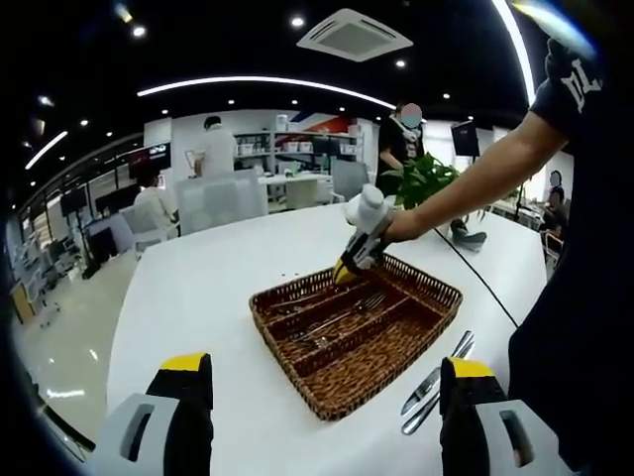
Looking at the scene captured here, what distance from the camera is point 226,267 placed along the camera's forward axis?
1.789 feet

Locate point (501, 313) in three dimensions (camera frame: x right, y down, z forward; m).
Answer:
(0.409, 0.135, 0.356)

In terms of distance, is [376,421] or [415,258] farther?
[415,258]

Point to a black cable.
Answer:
[484, 283]

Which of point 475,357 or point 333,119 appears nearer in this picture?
point 475,357

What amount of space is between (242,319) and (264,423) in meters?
0.214

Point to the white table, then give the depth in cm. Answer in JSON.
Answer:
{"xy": [197, 297], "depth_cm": 41.6}

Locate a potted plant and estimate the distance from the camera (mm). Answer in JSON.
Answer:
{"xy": [421, 178], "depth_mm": 635}

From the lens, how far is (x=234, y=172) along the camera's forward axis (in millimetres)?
913

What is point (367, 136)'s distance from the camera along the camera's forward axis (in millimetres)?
4870

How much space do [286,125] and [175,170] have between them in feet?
8.458

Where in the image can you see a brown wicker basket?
(392, 359)

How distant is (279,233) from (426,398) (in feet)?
2.307

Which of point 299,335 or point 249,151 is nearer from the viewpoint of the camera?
point 299,335

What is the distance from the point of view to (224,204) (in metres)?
0.912

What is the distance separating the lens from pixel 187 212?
81.7cm

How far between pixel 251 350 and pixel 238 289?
19.3cm

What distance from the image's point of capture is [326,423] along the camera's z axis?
198 millimetres

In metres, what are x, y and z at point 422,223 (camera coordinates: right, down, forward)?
(0.159, -0.057, 0.328)

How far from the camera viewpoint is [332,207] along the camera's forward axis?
1.151 meters

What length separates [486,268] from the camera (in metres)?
0.545
